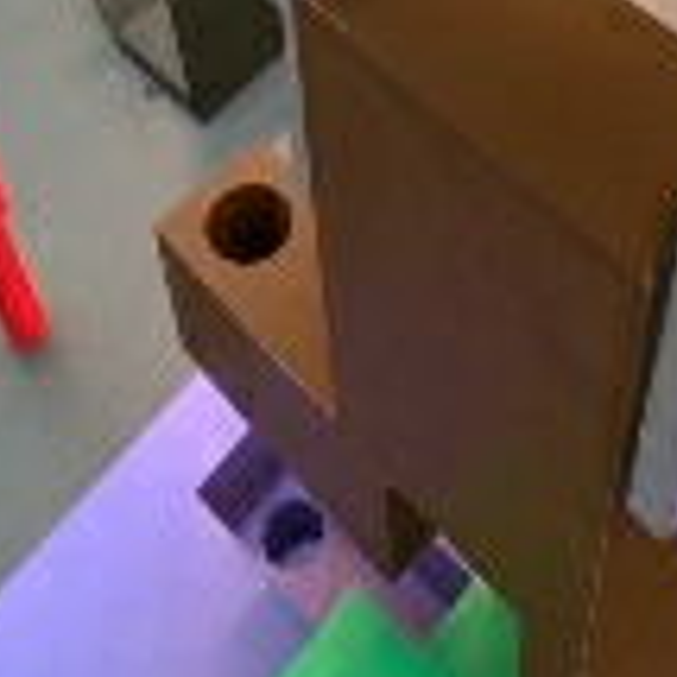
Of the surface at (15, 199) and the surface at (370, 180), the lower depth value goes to the surface at (370, 180).
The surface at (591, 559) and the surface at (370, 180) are 5.4 cm apart.
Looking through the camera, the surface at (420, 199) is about 14.3 cm away.
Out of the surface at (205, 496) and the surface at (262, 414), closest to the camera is the surface at (262, 414).
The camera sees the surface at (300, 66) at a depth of 15.5 cm.
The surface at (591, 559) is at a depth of 14.6 cm.
